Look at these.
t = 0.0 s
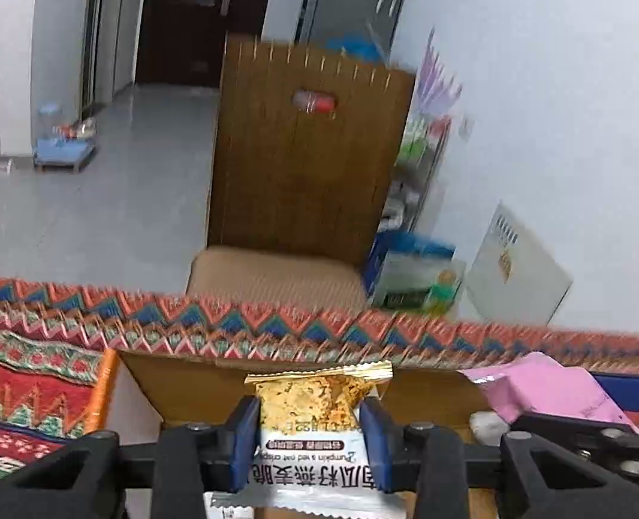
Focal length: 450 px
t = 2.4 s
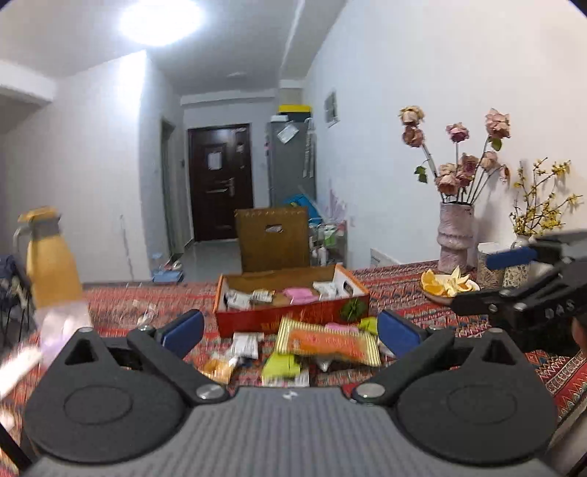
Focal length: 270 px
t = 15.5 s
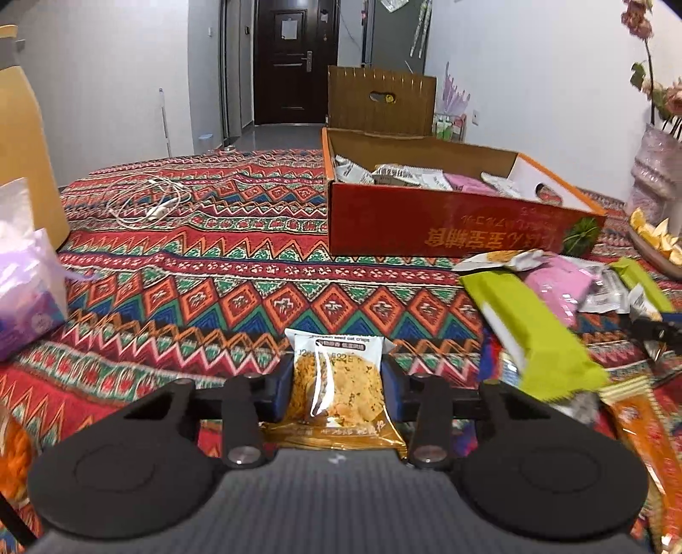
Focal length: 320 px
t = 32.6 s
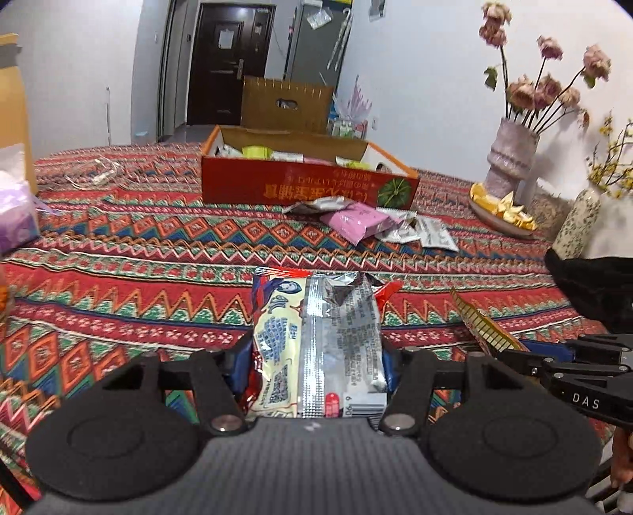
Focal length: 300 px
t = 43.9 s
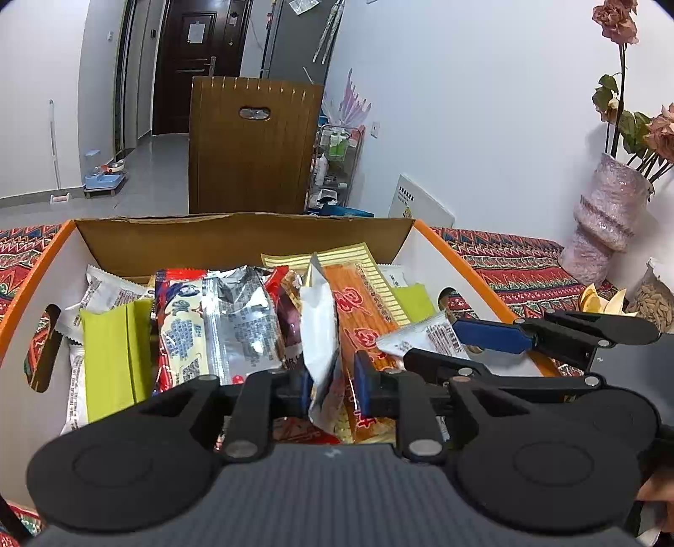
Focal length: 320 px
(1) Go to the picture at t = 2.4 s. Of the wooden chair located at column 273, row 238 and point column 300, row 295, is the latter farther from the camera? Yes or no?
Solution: No.
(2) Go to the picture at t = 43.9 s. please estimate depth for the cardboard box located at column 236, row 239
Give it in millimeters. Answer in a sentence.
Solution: Measured from the camera, the cardboard box located at column 236, row 239 is 251 millimetres away.
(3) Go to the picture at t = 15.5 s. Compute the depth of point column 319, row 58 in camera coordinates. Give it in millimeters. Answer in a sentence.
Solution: The depth of point column 319, row 58 is 3564 millimetres.
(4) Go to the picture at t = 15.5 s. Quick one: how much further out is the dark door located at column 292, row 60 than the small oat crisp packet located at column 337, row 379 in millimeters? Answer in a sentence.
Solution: The front-to-back separation from the small oat crisp packet located at column 337, row 379 back to the dark door located at column 292, row 60 is 3421 millimetres.
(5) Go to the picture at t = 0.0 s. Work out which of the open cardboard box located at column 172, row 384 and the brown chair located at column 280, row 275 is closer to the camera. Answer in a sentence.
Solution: The nearer to the camera, of the open cardboard box located at column 172, row 384 and the brown chair located at column 280, row 275, is the open cardboard box.
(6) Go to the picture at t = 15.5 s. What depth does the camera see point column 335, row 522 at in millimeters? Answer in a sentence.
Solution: Measured from the camera, point column 335, row 522 is 42 millimetres away.
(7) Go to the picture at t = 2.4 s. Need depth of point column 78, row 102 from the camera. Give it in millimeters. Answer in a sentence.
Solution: Point column 78, row 102 appears at a camera distance of 2103 millimetres.
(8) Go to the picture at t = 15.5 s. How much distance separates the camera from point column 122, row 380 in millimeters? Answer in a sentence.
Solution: The z-distance from the camera to point column 122, row 380 is 164 millimetres.
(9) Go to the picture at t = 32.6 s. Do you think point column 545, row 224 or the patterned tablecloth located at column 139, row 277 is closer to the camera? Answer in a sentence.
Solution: When point column 545, row 224 and the patterned tablecloth located at column 139, row 277 are compared by distance to the camera, the closer is the patterned tablecloth located at column 139, row 277.
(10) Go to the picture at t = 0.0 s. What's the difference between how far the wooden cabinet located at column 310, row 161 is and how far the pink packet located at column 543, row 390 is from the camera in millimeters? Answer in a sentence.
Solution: The wooden cabinet located at column 310, row 161 is farther from the camera than the pink packet located at column 543, row 390 by 730 millimetres.
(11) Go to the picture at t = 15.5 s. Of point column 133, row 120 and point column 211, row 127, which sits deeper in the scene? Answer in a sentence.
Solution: Comparing point column 133, row 120 with point column 211, row 127, the object at greater depth is point column 211, row 127.
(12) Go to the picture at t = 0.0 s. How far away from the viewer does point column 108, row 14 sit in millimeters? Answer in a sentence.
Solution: Along the camera's viewing axis, point column 108, row 14 is 2840 millimetres out.
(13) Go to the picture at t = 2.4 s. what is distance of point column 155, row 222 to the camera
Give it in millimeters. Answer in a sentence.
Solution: The camera sees point column 155, row 222 at a depth of 3006 millimetres.
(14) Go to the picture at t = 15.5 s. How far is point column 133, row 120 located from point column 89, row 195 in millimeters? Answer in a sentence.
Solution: From point column 133, row 120 to point column 89, row 195 it is 2418 millimetres.
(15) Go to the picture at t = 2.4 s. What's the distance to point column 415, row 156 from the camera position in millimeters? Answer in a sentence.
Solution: Measured from the camera, point column 415, row 156 is 1155 millimetres away.
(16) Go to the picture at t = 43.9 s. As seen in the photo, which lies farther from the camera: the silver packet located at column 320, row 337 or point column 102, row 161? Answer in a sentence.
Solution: Of the silver packet located at column 320, row 337 and point column 102, row 161, the more distant from the viewpoint is point column 102, row 161.
